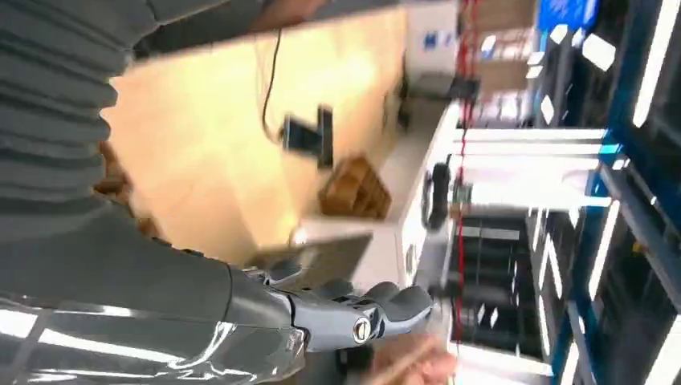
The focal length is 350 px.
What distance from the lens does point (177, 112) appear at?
43.8cm

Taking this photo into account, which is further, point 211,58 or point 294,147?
point 294,147

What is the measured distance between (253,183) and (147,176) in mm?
219

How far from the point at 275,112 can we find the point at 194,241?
10.99 inches

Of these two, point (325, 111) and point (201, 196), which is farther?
point (325, 111)

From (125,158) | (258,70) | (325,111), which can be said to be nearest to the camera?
(125,158)

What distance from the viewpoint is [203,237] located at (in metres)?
0.518

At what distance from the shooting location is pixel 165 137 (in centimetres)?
42.5

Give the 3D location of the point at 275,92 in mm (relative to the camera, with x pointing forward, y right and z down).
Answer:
(640, -120, -189)

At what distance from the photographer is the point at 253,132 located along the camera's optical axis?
1.950 ft

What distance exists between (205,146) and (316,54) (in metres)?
0.394

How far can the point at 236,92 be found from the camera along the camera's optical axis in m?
0.540

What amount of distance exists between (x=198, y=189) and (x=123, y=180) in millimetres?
118

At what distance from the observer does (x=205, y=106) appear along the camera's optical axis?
1.579 feet

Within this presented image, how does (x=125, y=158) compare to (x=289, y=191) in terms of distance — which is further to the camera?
(x=289, y=191)

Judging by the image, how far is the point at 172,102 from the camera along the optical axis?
428 millimetres

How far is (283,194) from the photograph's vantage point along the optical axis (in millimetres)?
718

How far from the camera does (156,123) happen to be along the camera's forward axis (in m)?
0.412

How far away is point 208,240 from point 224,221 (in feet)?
0.137

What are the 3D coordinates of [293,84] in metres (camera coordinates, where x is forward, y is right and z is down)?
(0.696, -0.095, -0.222)

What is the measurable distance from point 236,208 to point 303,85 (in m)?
0.312

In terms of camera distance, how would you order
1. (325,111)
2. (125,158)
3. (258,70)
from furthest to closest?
(325,111)
(258,70)
(125,158)

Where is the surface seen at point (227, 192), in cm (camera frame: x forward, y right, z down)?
(55.5, -18.1, -0.3)
